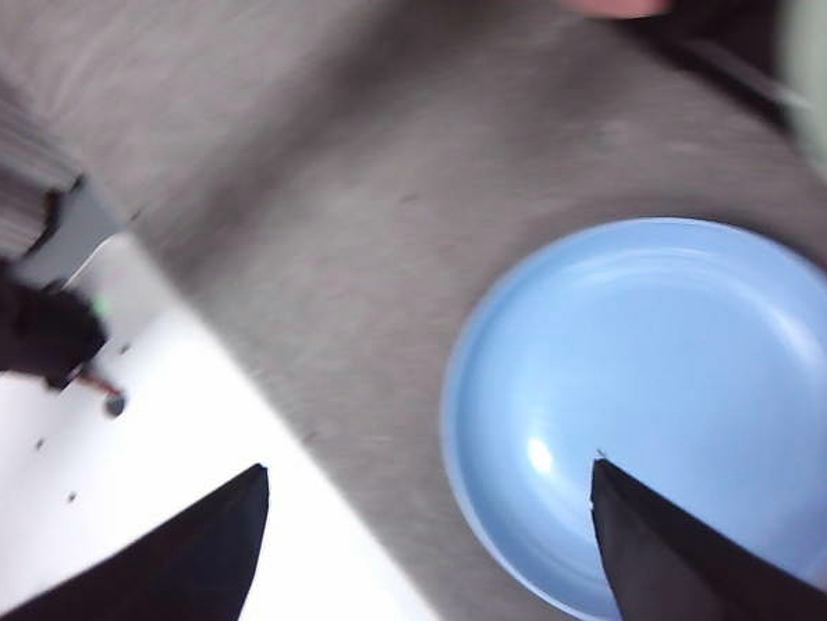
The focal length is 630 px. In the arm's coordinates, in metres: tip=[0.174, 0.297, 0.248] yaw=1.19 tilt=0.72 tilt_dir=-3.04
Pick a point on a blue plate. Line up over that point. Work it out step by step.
Blue plate: pixel (674, 347)
Spot straight below the gripper: (591, 493)
Offset right in the picture ≈ 0.046 m
Offset up in the picture ≈ 0.072 m
Picture right, in the arm's axes = (cos(yaw), sin(yaw)) = (cos(1.19), sin(1.19)) = (0.372, 0.928)
Picture up, in the arm's axes = (-sin(yaw), cos(yaw)) = (-0.928, 0.372)
Move = offset right * picture right + offset up * picture up = 0.046 * (0.372, 0.928) + 0.072 * (-0.928, 0.372) = (-0.050, 0.069) m
Target = tip + move = (0.174, 0.297) + (-0.050, 0.069) = (0.124, 0.366) m
Distance to move = sqrt((-0.050)^2 + 0.069^2) = 0.085 m
Lined up before the move (within 0.02 m)? 0.085 >= 0.02, so no
